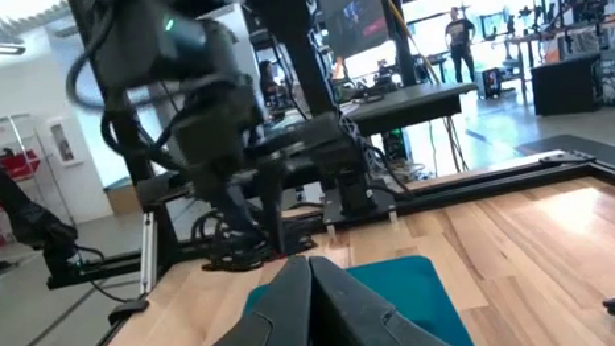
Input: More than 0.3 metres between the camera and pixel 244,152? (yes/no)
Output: yes
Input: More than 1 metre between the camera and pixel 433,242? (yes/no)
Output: no
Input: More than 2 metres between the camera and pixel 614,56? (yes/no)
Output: yes
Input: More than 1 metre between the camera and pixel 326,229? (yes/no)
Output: no
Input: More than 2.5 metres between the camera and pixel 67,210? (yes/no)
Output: yes
